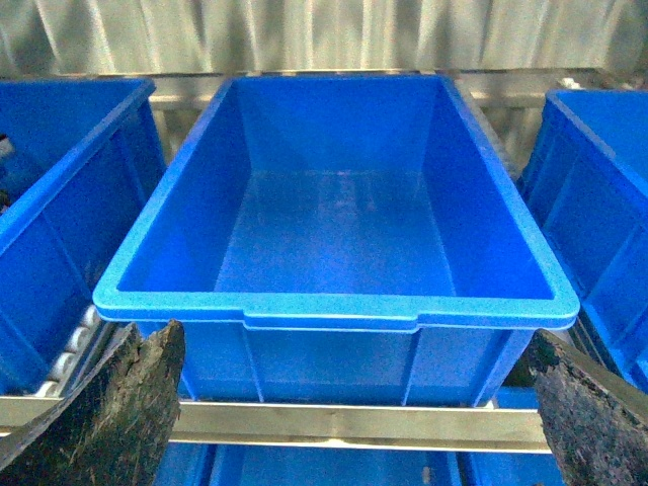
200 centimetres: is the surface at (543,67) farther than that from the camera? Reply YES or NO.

NO

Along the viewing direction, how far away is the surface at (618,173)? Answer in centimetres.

43.6 centimetres

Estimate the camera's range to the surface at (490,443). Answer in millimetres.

376 millimetres

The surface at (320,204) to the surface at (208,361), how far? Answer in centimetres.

39.4 centimetres

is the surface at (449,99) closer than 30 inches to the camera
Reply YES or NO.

YES

